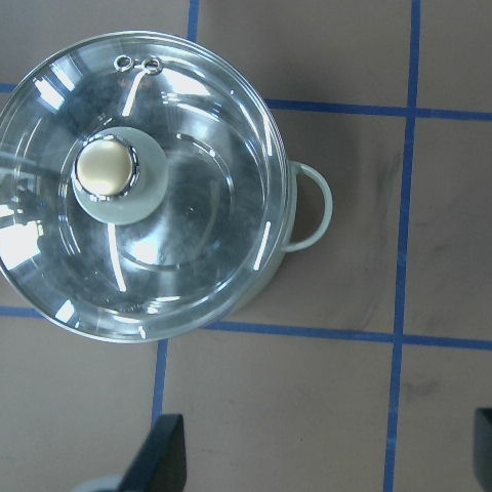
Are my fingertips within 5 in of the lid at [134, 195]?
no
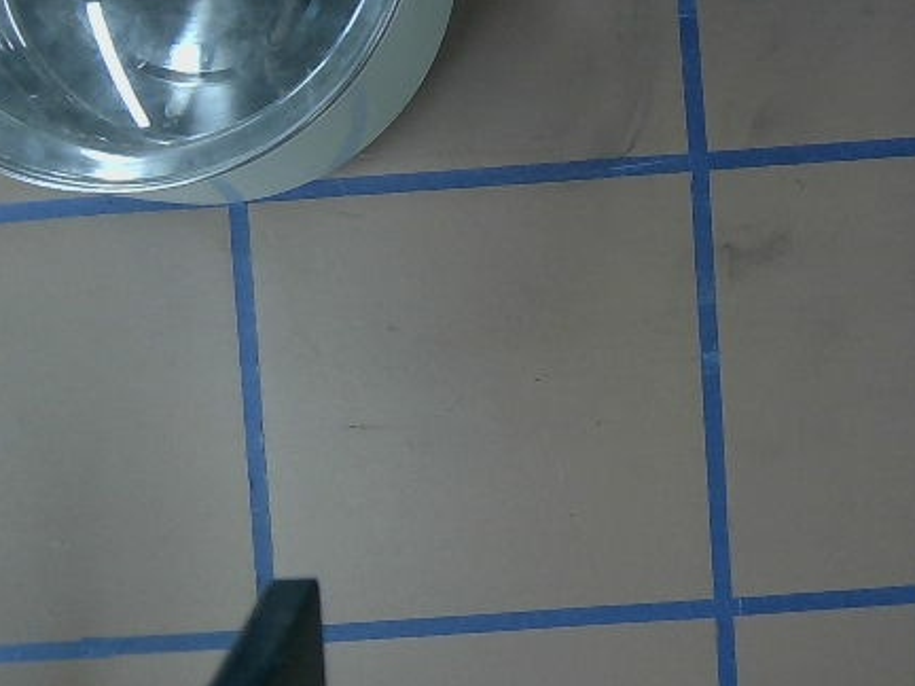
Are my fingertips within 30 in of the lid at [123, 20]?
yes
